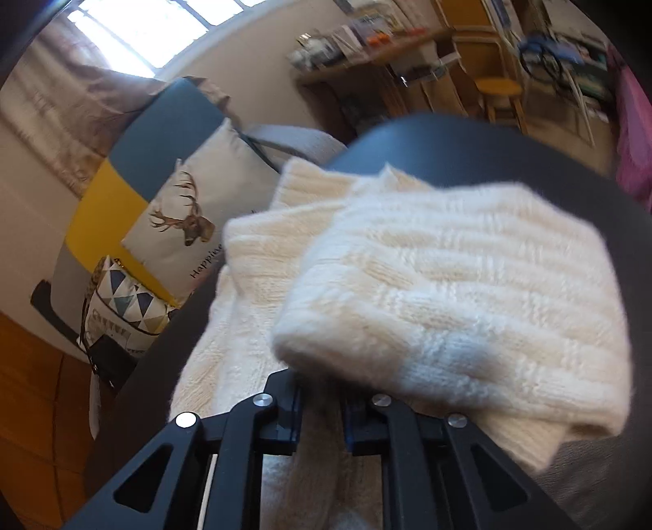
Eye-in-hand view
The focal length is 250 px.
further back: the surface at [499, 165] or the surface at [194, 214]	The surface at [194, 214]
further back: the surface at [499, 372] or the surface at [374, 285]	The surface at [374, 285]
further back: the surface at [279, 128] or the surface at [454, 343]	The surface at [279, 128]
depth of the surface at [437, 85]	0.604 m
